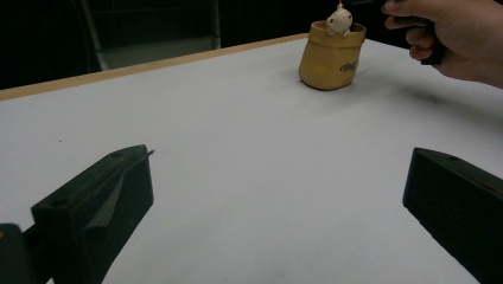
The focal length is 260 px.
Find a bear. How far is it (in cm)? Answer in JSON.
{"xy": [341, 21], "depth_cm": 30.1}
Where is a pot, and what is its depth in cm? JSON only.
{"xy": [331, 56], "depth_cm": 33.0}
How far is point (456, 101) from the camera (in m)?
0.348
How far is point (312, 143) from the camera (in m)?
0.256
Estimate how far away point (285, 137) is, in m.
0.263
